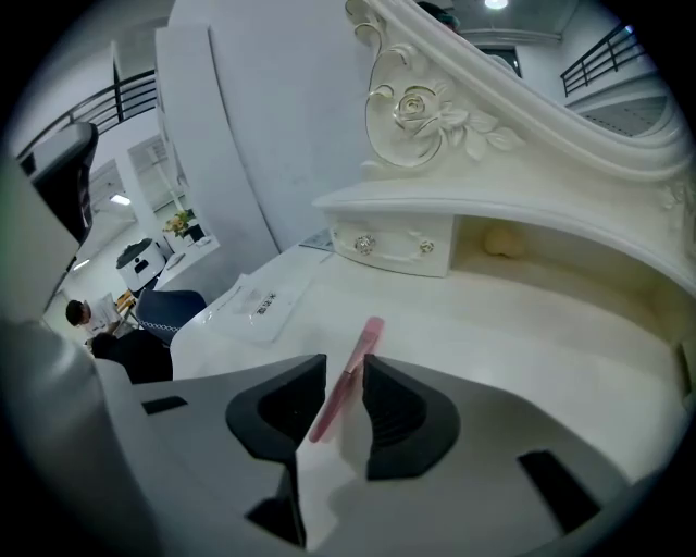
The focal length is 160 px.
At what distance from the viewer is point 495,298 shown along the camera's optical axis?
0.135 m

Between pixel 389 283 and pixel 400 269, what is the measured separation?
0.87 inches

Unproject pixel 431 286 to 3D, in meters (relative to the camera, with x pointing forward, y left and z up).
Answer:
(0.171, -0.090, -0.014)

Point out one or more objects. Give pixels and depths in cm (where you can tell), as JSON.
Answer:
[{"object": "slim pink makeup stick", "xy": [361, 346], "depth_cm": 13.5}, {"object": "open cubby", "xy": [511, 245]}]

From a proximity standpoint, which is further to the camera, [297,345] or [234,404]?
[297,345]

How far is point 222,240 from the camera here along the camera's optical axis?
613mm

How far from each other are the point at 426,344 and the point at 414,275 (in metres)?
0.089

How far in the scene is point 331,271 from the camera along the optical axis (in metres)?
0.238

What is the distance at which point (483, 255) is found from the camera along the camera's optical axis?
18.7 centimetres

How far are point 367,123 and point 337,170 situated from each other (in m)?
0.147

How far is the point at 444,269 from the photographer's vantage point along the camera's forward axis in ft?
0.557

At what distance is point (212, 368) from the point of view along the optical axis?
0.446 ft

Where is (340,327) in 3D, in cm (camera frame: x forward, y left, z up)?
(15.5, 0.9, -5.2)

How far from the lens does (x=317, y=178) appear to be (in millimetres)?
397

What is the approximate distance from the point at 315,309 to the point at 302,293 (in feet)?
0.130

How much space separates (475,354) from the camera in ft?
0.338

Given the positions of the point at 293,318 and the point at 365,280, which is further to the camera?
the point at 365,280

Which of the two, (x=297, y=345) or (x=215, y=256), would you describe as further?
(x=215, y=256)
